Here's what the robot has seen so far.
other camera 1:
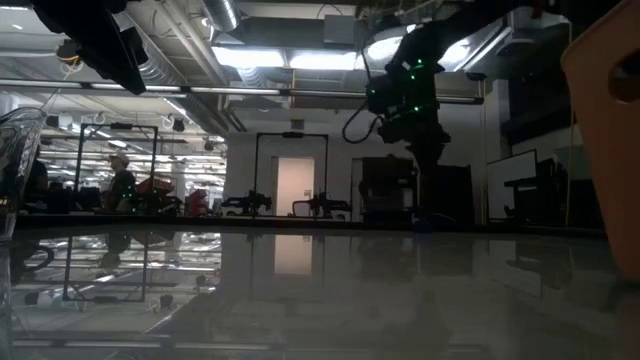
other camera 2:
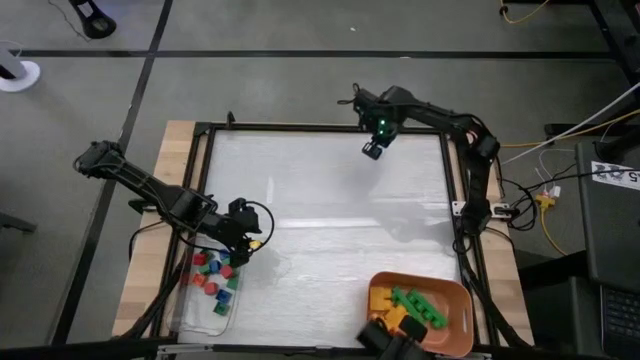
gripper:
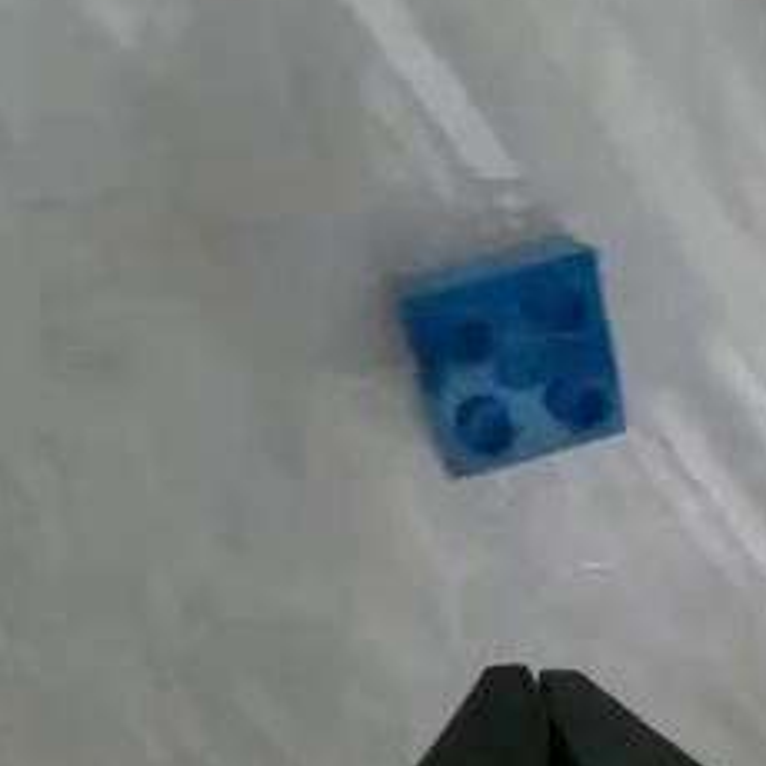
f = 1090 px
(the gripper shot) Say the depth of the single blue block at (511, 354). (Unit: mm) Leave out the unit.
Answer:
190
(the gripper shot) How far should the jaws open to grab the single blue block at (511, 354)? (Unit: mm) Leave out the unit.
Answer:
34
